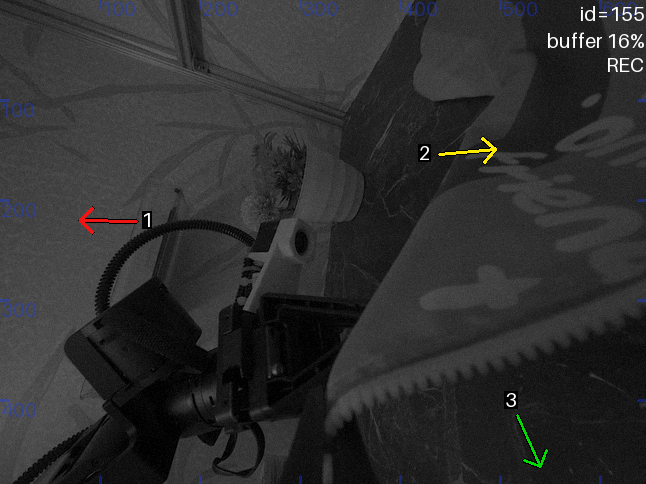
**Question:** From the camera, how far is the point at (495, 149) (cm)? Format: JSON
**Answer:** {"answer_cm": 16.6}

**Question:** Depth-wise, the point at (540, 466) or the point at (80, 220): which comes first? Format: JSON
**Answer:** {"answer": "point at (540, 466)"}

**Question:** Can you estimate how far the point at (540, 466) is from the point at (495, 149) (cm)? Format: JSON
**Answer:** {"answer_cm": 18.1}

